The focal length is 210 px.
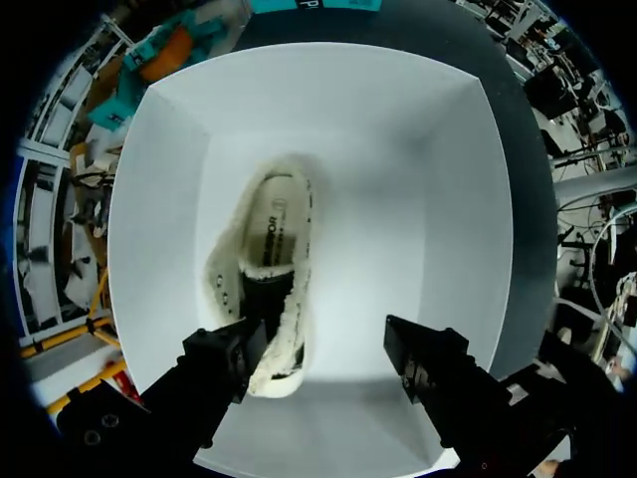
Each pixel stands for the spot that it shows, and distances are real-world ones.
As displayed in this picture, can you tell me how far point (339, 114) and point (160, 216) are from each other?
22.1 cm

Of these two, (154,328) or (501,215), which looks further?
(154,328)

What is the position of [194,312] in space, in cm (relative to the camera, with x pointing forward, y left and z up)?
(22.7, 16.8, -8.8)

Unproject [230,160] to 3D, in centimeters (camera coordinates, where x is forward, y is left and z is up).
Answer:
(23.0, 11.6, 10.4)

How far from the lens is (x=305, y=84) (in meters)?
0.15

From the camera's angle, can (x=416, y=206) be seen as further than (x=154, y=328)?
Yes

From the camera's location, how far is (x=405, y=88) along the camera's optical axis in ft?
0.46

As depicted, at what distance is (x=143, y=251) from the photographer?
0.479ft

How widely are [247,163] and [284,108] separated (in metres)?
0.08

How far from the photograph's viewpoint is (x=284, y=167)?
197 mm

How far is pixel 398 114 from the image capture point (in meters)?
0.18

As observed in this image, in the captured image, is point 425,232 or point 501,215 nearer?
point 501,215

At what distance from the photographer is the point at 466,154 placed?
141 millimetres

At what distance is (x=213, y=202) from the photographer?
23.0 centimetres

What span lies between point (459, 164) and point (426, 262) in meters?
0.12

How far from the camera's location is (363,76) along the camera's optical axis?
134 millimetres

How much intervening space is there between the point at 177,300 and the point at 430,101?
34.7 cm
